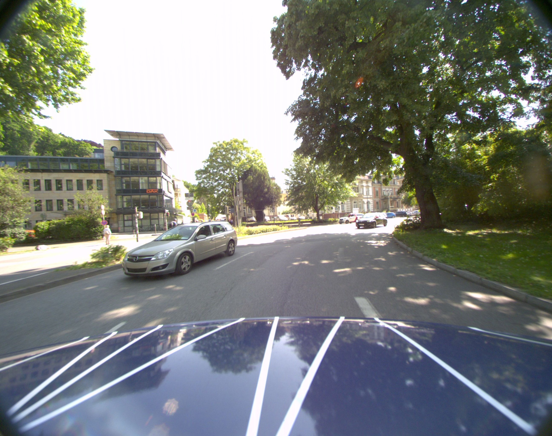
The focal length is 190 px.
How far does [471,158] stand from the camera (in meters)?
13.3

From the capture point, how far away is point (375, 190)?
6231 cm

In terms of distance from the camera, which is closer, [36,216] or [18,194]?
[18,194]

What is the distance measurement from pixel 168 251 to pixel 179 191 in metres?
64.1

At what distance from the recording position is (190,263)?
5833 millimetres

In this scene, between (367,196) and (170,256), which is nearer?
(170,256)

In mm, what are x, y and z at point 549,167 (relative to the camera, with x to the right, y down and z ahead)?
(10698, -2071, 7612)

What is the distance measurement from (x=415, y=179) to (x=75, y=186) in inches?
1856

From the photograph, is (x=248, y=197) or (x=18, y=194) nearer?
(x=18, y=194)

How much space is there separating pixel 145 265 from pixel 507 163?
48.0 ft

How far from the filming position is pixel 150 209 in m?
35.0

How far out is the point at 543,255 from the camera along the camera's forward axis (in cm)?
560

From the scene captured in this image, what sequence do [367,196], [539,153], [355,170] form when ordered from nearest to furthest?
[539,153] < [355,170] < [367,196]

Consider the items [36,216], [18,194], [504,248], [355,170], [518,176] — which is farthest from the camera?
[36,216]

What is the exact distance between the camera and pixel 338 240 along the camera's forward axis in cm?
1258

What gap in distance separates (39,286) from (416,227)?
53.0 feet

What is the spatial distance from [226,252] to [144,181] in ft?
125

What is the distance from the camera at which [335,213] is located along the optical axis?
155 ft

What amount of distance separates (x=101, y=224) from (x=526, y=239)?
34.7 m

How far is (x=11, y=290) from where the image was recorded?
488cm

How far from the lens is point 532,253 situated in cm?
582

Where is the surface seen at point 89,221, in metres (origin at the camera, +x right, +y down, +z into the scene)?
(-21.95, 0.11, 22.71)

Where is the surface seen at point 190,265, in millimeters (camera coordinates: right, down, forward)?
(-2601, 1361, 5800)
